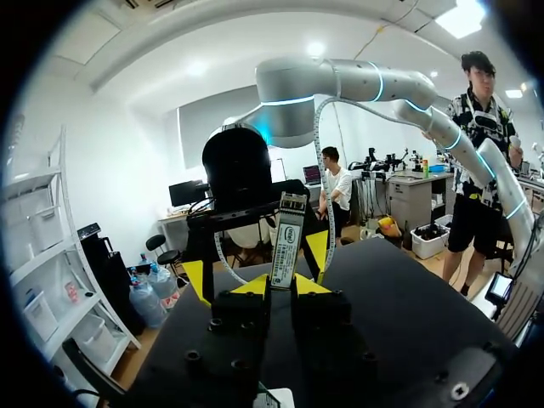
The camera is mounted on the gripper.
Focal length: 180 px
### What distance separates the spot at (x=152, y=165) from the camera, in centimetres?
219.2 centimetres

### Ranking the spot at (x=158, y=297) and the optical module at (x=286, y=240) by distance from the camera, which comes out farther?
The spot at (x=158, y=297)

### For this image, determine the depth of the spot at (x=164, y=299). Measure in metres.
1.230 metres

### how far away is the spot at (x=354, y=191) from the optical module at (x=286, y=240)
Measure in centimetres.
259.6 centimetres

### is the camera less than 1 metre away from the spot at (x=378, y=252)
Yes

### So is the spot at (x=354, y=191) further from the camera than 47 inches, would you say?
Yes

